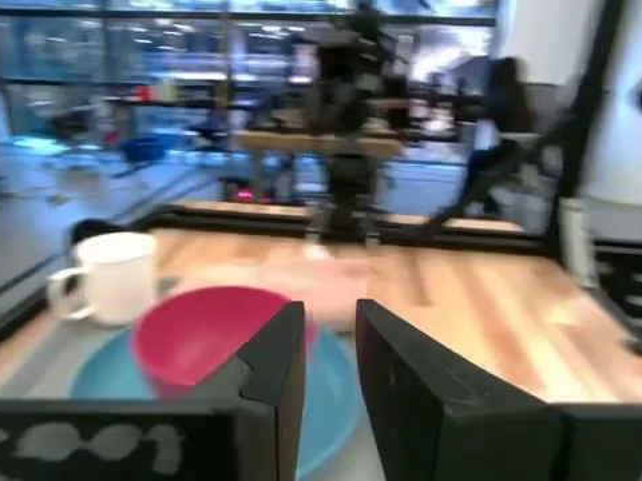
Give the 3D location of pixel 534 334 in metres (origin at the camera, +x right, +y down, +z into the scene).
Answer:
(0.262, 0.117, 0.547)

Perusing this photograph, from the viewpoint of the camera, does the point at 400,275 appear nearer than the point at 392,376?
No

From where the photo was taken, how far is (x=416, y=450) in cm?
6.9

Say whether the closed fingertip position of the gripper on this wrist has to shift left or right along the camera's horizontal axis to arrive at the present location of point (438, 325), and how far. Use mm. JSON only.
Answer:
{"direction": "right", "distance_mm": 144}

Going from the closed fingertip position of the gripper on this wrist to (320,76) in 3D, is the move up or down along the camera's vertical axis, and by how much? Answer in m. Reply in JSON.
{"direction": "up", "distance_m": 0.223}

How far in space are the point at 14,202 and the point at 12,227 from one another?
683mm

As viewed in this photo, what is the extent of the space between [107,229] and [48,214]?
10.719 feet

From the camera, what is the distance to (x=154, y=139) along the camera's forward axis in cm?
448.5

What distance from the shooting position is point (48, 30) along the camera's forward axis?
165.89 inches

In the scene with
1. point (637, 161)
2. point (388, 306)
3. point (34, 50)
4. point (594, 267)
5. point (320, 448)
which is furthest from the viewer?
point (34, 50)

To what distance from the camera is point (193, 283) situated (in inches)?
23.72

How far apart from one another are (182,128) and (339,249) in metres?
4.112

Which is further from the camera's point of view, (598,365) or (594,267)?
(594,267)

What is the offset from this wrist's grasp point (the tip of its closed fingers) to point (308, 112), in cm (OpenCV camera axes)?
(-2.0, -17.5, 41.8)

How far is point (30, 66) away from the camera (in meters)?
4.318

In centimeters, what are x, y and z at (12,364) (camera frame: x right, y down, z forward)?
(-32.0, 12.9, 42.6)

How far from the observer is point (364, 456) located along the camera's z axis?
1.165ft

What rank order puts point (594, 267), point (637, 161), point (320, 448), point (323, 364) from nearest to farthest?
point (320, 448)
point (323, 364)
point (594, 267)
point (637, 161)

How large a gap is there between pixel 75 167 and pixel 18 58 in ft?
4.121

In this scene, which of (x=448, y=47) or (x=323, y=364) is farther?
(x=448, y=47)

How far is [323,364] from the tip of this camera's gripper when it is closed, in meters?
0.354

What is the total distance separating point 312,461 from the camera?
322mm

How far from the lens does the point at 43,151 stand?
4531mm

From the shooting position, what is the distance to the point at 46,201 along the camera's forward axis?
3.682 meters

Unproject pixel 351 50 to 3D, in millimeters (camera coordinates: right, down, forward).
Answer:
(35, -225, 516)

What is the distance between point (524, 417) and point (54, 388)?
1.504 feet

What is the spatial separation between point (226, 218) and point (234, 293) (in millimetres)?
447
